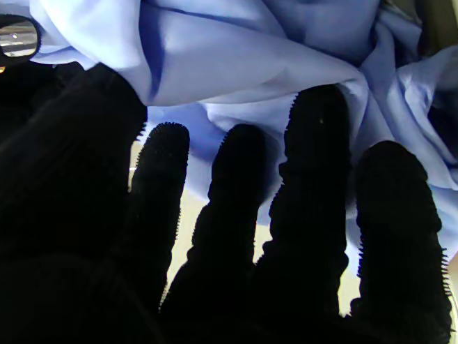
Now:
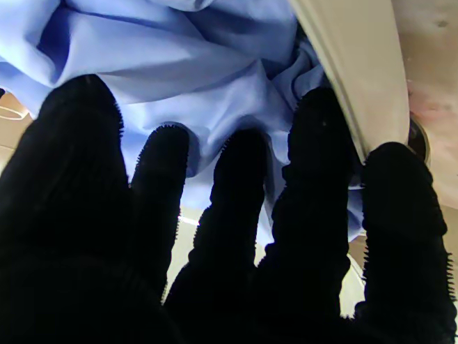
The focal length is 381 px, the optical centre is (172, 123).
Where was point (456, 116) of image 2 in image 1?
out of view
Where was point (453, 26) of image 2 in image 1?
out of view
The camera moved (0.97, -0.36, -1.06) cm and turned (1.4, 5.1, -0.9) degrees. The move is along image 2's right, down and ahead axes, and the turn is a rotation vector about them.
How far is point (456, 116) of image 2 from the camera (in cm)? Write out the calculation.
In image 1: out of view, so can't triangulate
Depth by eye: about 17.9 cm
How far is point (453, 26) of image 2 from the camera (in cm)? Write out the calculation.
In image 1: out of view, so can't triangulate
Depth by eye: about 14.0 cm
